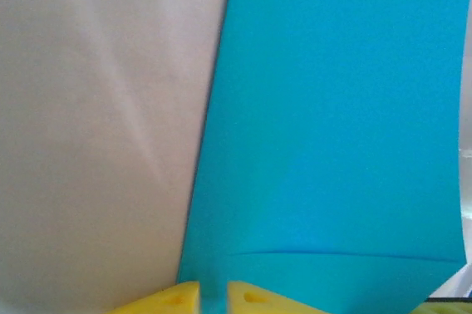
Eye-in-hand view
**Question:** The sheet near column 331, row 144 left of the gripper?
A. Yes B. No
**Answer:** B. No

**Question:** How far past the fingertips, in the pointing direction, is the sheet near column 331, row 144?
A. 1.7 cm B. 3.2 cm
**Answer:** B. 3.2 cm

